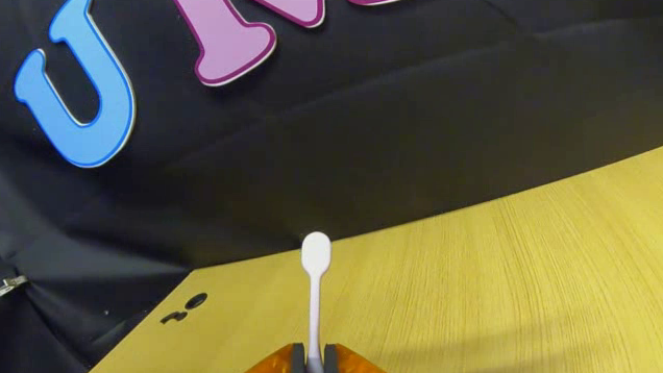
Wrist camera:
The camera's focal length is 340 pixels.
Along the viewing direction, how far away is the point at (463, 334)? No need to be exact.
About 26 centimeters from the camera.
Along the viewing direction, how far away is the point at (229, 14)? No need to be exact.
About 34 centimeters from the camera.
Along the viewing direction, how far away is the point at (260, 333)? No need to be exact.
About 41 centimeters from the camera.
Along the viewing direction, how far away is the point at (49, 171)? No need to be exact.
About 52 centimeters from the camera.
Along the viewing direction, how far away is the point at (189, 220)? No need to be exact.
About 56 centimeters from the camera.
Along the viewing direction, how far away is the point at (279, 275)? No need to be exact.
About 54 centimeters from the camera.
